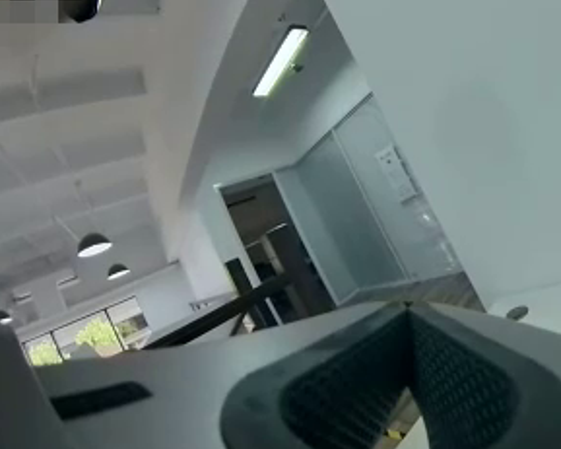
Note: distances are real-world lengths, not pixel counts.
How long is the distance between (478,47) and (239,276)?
9.566 feet

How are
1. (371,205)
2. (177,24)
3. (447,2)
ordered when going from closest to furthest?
1. (447,2)
2. (177,24)
3. (371,205)

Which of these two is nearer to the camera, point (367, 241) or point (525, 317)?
point (525, 317)

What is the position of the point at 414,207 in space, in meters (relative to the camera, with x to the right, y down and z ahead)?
(1.602, -0.175, 3.340)

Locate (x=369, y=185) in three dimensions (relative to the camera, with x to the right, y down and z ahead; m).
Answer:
(1.172, -0.507, 3.827)

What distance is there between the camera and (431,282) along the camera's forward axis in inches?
137.74

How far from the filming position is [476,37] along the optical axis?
1.462ft

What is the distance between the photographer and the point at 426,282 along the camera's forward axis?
11.907 feet

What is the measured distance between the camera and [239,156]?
473.6 cm

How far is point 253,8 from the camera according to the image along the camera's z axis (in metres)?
1.179

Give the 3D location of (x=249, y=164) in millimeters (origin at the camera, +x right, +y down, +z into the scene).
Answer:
(-505, -921, 4761)

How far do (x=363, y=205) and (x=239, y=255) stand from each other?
6.412ft

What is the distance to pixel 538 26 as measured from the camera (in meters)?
0.321

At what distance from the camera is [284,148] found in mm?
4892

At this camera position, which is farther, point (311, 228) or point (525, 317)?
point (311, 228)

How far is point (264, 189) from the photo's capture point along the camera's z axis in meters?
5.346

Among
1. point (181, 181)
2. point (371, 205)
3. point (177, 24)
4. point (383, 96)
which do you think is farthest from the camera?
point (371, 205)

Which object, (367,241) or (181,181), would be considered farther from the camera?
(367,241)

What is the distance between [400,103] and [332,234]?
435.8 centimetres

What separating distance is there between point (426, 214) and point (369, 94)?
165.4 centimetres

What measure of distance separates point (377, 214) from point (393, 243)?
1.553ft

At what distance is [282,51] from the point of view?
9.121 feet

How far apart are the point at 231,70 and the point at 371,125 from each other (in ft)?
7.445
